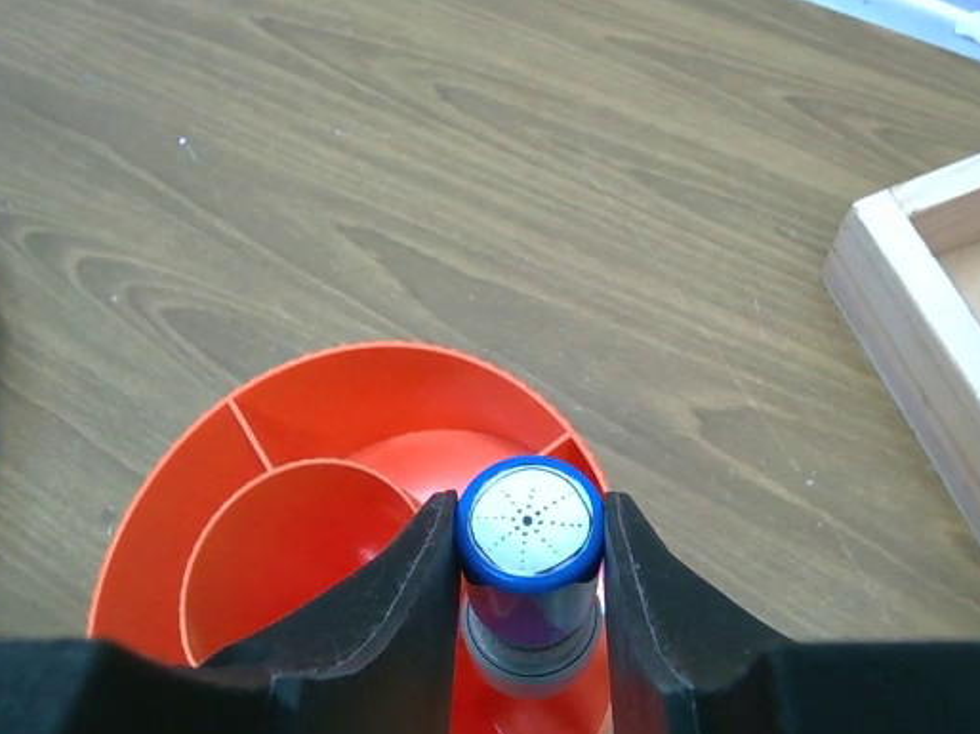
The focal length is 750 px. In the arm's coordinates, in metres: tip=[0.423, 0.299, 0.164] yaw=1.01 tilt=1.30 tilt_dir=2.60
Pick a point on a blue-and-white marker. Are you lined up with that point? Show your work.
Blue-and-white marker: at (530, 515)
Where the gripper would land if lowered vertically: (533, 512)
Gap right in the picture ≈ 0.001 m
Gap up in the picture ≈ -0.006 m
Picture right, in the arm's axes = (cos(yaw), sin(yaw)) = (cos(1.01), sin(1.01)) = (0.532, 0.847)
Picture up, in the arm's axes = (-sin(yaw), cos(yaw)) = (-0.847, 0.532)
Move = gap right * picture right + gap up * picture up = 0.001 * (0.532, 0.847) + (-0.006) * (-0.847, 0.532) = (0.006, -0.002) m
Target = tip + move = (0.423, 0.299) + (0.006, -0.002) = (0.429, 0.297) m
Distance to move = sqrt(0.006^2 + (-0.002)^2) = 0.006 m
Lined up (within 0.02 m)? 0.006 < 0.02, so yes
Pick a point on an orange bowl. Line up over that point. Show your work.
Orange bowl: at (370, 428)
Where the gripper would land if lowered vertically: (533, 512)
Gap right in the picture ≈ -0.064 m
Gap up in the picture ≈ 0.057 m
Picture right, in the arm's axes = (cos(yaw), sin(yaw)) = (cos(1.01), sin(1.01)) = (0.532, 0.847)
Picture up, in the arm's axes = (-sin(yaw), cos(yaw)) = (-0.847, 0.532)
Move = gap right * picture right + gap up * picture up = -0.064 * (0.532, 0.847) + 0.057 * (-0.847, 0.532) = (-0.082, -0.024) m
Target = tip + move = (0.423, 0.299) + (-0.082, -0.024) = (0.341, 0.275) m
Distance to move = sqrt((-0.082)^2 + (-0.024)^2) = 0.085 m
Lined up before the move (within 0.02 m)? 0.085 >= 0.02, so no
